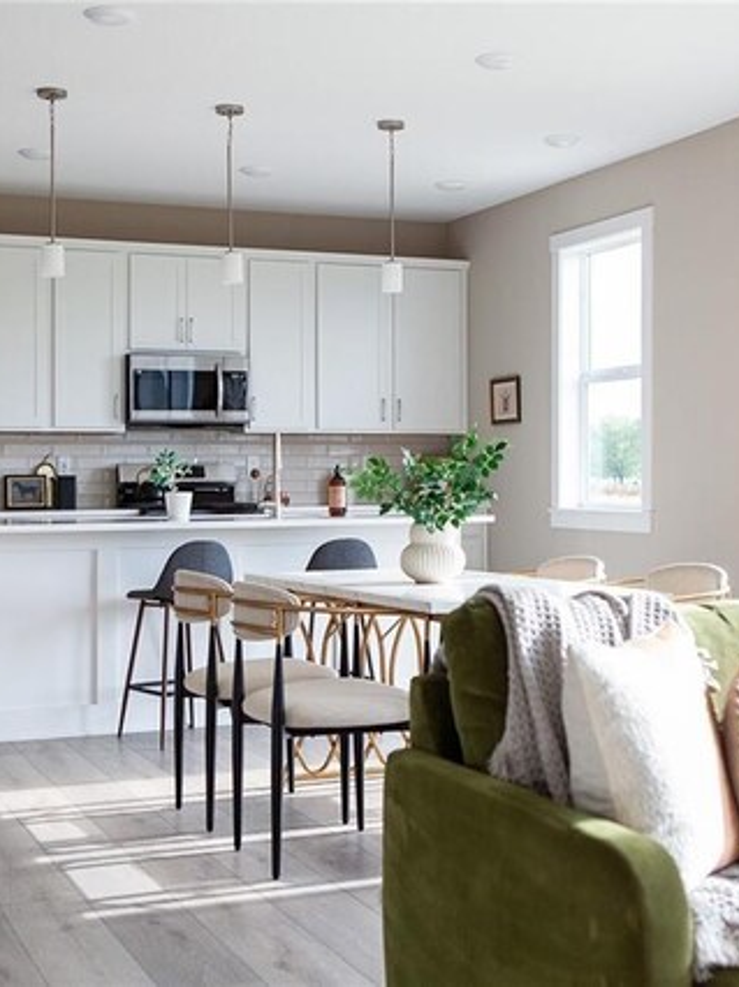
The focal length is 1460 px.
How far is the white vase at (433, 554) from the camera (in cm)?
475.4
